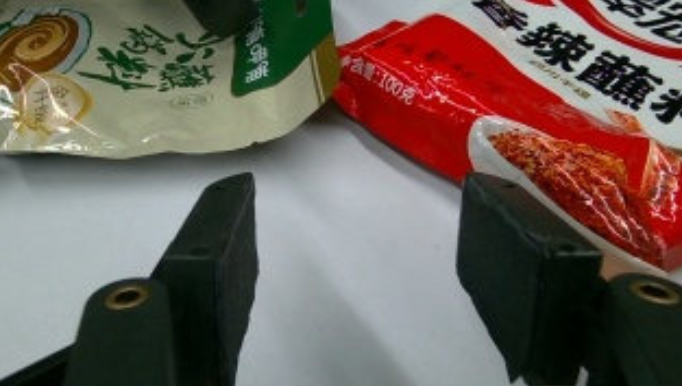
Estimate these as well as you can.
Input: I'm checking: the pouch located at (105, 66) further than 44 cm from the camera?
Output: No
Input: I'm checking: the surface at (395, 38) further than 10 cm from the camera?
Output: Yes
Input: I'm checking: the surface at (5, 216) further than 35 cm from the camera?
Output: No
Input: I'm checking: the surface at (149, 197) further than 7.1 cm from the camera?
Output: Yes
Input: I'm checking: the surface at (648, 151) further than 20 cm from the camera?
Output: No
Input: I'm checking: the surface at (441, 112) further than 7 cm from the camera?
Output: Yes
